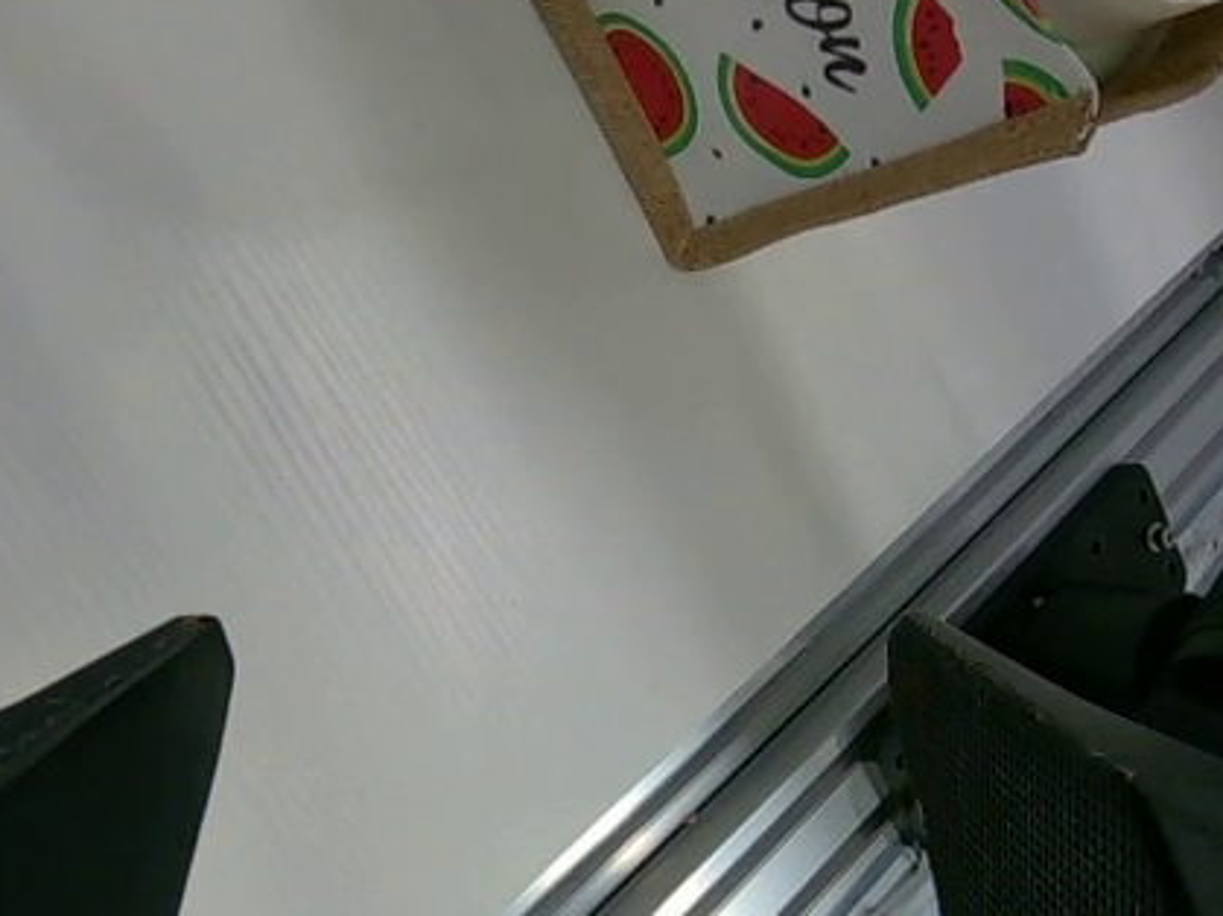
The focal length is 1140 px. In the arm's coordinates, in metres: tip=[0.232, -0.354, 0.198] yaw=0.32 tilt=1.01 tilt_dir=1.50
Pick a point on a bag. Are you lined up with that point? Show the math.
Bag: at (780, 86)
Where the gripper would land if lowered straight down: (207, 586)
Offset right in the image: about 0.140 m
Offset up in the image: about 0.139 m
Image right, in the arm's axes = (cos(yaw), sin(yaw)) = (cos(0.32), sin(0.32)) = (0.949, 0.315)
Image up, in the arm's axes = (-sin(yaw), cos(yaw)) = (-0.315, 0.949)
Move = offset right * image right + offset up * image up = 0.140 * (0.949, 0.315) + 0.139 * (-0.315, 0.949) = (0.089, 0.176) m
New position = tip + move = (0.232, -0.354) + (0.089, 0.176) = (0.321, -0.178) m
Distance to move = sqrt(0.089^2 + 0.176^2) = 0.197 m
Lined up (within 0.02 m)? 0.197 >= 0.02, so no
